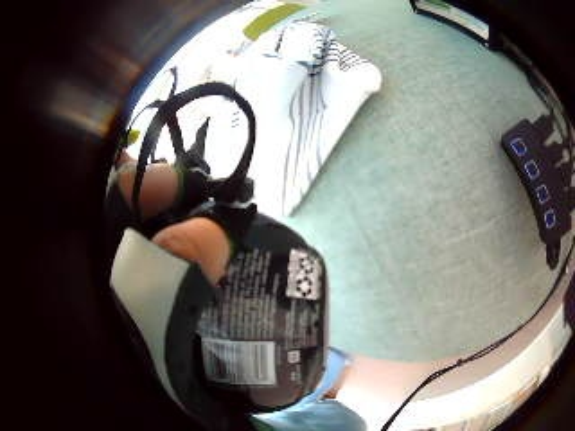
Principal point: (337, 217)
<question>Need the closer of the spot at [293, 223] and the spot at [389, 155] to the camera.</question>
<answer>spot at [389, 155]</answer>
<question>Is it the case that the spot at [441, 202] is closer to the camera than the spot at [322, 133]? (yes/no)</question>
<answer>Yes.</answer>
<question>What's the distance from my viewpoint to the spot at [399, 277]? [millimeters] Number only.</question>
<answer>123</answer>
